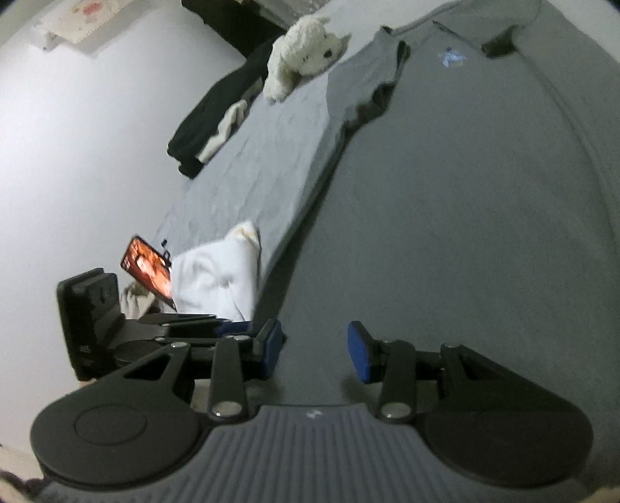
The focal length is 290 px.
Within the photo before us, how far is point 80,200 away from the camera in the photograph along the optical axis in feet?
3.97

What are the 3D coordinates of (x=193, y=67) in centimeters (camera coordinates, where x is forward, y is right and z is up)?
(163.5, -87.7, 139.8)

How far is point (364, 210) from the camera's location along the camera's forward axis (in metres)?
0.24

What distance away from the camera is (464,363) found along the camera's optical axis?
76mm

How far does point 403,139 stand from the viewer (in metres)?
0.24

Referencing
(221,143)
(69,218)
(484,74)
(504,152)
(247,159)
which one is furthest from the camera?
(69,218)

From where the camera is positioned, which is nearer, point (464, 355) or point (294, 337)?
point (464, 355)

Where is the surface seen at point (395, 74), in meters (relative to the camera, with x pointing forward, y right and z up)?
(0.287, 0.100, 0.222)

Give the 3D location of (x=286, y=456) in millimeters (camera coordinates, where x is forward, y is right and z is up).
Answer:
(44, -5, -38)

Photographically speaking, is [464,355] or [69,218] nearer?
[464,355]

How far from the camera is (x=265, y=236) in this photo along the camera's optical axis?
1.181 ft

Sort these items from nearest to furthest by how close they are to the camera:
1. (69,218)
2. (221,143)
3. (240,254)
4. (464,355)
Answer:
1. (464,355)
2. (240,254)
3. (221,143)
4. (69,218)

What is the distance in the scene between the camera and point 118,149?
1.35 m

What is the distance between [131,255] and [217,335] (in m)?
0.27

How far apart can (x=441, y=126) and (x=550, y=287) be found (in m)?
0.16

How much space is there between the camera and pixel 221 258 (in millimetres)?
337

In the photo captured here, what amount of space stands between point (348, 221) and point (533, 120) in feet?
0.59

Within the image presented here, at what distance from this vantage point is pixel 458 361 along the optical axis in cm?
7.4

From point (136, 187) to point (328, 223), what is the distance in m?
1.62

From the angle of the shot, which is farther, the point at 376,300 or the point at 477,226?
the point at 376,300

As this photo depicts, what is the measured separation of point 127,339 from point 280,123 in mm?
466

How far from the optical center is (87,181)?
1.23 meters

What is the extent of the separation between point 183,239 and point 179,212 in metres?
0.26
